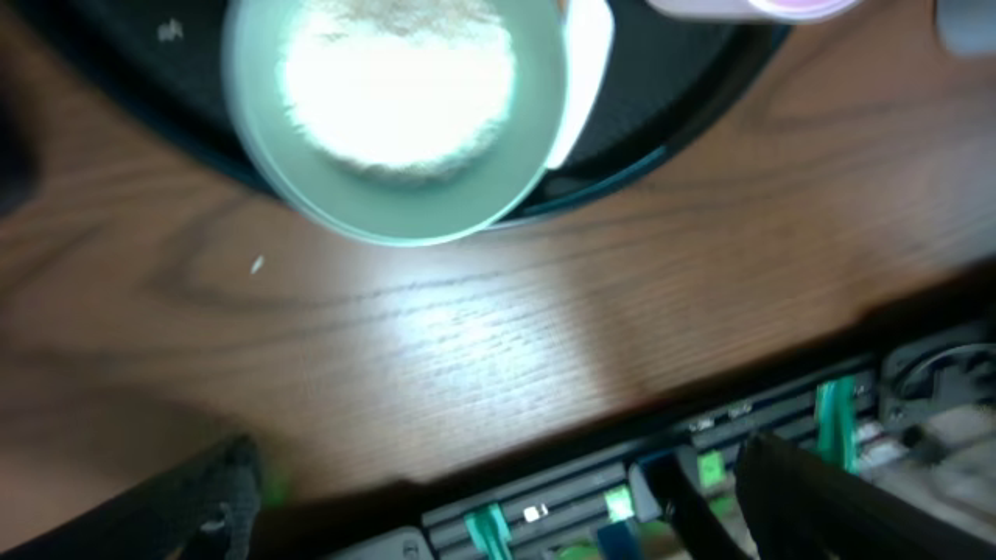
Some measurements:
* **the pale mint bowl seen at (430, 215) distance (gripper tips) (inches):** 6
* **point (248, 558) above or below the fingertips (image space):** below
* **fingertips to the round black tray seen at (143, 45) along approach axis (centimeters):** 15
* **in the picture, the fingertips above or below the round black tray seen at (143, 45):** below
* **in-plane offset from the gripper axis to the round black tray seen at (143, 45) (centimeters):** 14 left, 7 up
